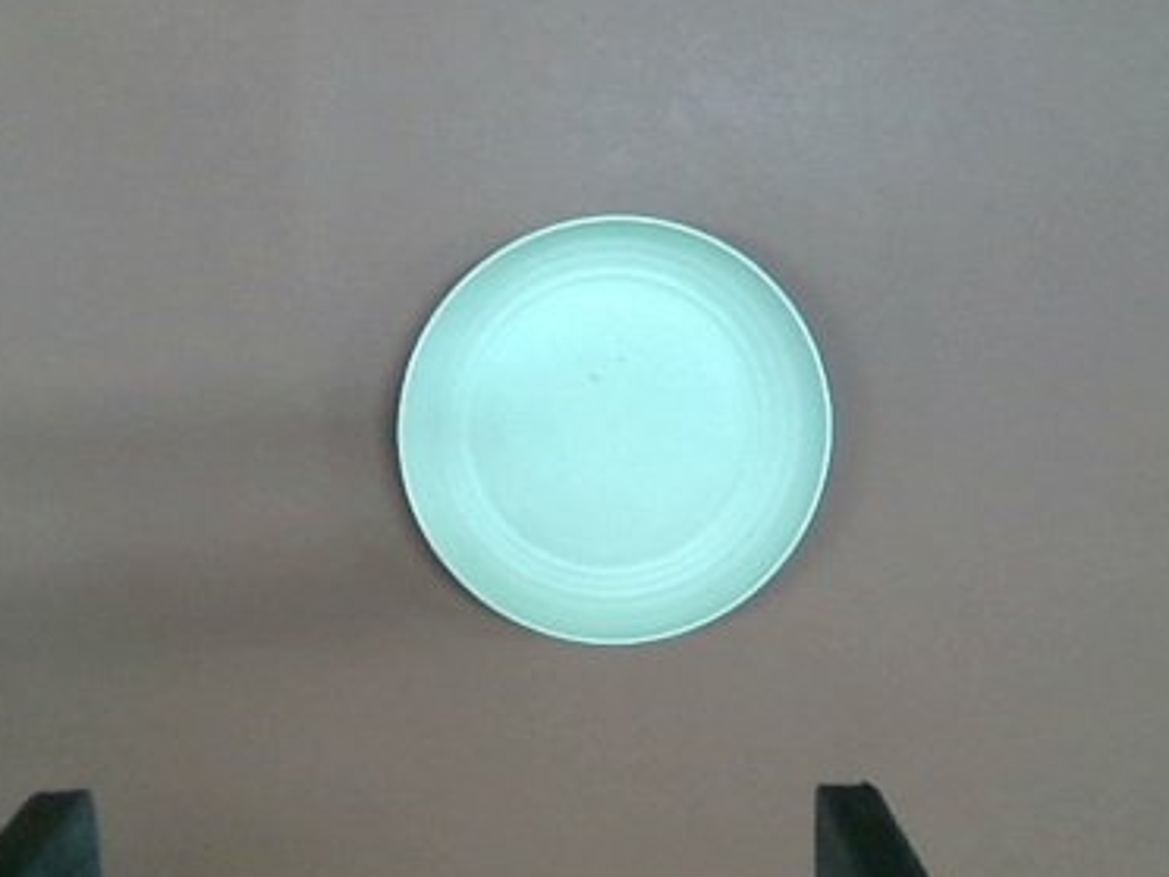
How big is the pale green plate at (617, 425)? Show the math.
Physical size: about 22.5 cm
Opposite edges: (461, 584), (768, 277)
Apparent size = sqrt((768 - 461)^2 + (584 - 277)^2) = 434 px
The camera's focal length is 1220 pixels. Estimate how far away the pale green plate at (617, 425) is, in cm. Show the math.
Depth = focal length * physical size / apparent size = 1220 * 22.5 / 434 = 63.2 cm
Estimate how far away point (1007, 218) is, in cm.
64.0
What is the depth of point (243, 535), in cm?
65.5
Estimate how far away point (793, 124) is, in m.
0.633
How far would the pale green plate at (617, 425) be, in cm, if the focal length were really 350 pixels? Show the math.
Depth = focal length * physical size / apparent size = 350 * 22.5 / 434 = 18.1 cm
